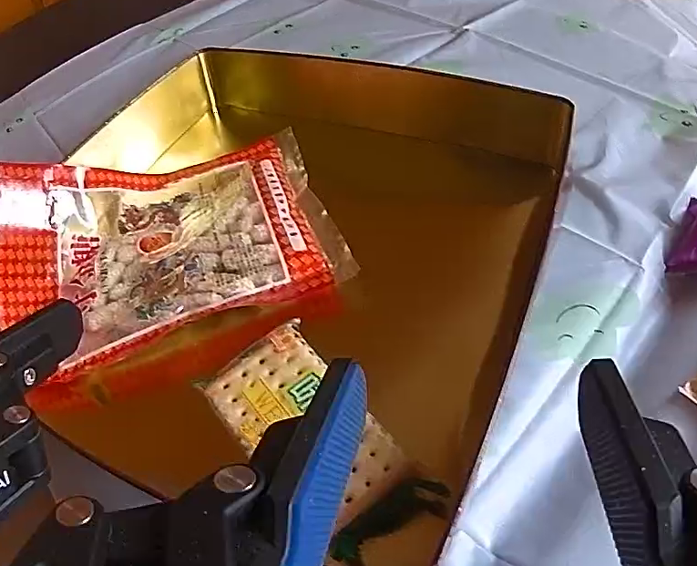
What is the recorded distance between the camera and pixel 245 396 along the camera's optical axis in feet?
0.754

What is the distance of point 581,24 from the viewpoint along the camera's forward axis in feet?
1.510

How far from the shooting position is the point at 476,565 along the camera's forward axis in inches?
7.75

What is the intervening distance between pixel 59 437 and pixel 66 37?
0.588m

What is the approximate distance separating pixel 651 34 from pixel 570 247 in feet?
1.052

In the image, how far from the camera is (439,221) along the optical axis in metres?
0.314

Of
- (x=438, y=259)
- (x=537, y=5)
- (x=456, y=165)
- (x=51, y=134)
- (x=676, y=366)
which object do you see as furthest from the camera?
(x=537, y=5)

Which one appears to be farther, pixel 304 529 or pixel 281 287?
pixel 281 287

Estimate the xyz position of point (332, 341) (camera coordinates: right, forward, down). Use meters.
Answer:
(-0.008, 0.273, 0.028)

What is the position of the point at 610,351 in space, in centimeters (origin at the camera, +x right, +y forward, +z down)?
(12.5, 24.8, 3.5)

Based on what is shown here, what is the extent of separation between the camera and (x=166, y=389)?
267mm

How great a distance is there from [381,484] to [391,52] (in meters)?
0.369

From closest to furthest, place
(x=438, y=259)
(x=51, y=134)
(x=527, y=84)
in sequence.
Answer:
(x=438, y=259) < (x=527, y=84) < (x=51, y=134)

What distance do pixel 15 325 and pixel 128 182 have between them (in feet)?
0.686

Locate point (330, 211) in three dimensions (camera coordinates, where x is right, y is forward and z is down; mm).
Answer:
(-11, 331, -42)

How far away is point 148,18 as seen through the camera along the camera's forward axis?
0.586 m

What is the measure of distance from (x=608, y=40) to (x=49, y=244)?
478mm

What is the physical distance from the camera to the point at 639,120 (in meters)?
0.353

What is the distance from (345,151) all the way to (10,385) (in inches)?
10.99

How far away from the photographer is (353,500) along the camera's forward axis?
19.6 cm

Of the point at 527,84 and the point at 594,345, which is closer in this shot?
the point at 594,345

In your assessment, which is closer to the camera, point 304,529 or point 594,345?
point 304,529

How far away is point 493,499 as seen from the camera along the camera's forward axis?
0.700ft
